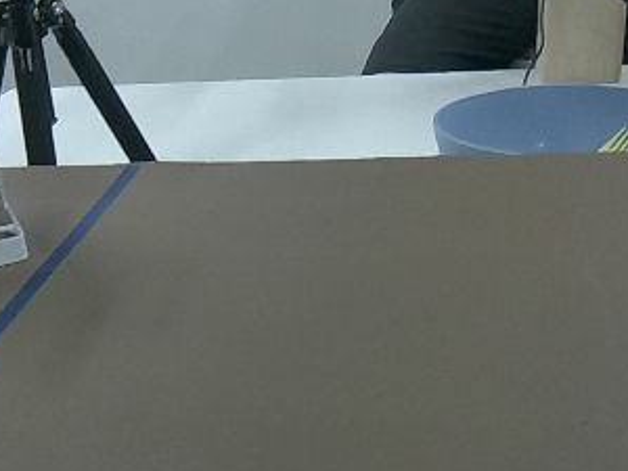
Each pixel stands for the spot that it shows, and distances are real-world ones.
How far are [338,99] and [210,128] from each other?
0.579 feet

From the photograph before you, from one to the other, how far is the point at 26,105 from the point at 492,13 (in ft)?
2.81

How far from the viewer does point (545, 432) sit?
1.154 ft

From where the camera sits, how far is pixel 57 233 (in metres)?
0.56

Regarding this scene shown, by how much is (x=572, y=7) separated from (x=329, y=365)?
89.3cm

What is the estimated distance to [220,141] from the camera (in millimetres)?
1078

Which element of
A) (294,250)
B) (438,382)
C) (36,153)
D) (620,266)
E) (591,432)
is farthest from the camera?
(36,153)

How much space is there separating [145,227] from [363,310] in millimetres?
173

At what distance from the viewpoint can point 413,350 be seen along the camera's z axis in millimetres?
414

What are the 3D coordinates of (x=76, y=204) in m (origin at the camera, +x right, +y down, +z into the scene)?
(-0.149, -0.019, 0.613)

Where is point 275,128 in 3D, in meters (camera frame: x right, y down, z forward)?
(-0.044, -0.120, 1.112)

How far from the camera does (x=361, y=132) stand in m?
1.07

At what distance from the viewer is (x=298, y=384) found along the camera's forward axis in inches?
15.50

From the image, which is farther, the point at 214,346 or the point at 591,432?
the point at 214,346

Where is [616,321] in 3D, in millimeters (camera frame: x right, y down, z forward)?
(133, 38, 428)

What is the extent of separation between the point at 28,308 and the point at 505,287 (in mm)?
232

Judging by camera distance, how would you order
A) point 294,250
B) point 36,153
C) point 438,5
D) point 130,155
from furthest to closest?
1. point 438,5
2. point 130,155
3. point 36,153
4. point 294,250

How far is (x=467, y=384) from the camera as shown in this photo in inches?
15.20

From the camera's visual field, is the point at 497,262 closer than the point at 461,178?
Yes

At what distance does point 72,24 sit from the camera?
0.84m

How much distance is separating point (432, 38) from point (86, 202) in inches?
35.66

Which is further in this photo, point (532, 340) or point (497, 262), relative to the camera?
point (497, 262)

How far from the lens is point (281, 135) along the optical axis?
108.3 cm
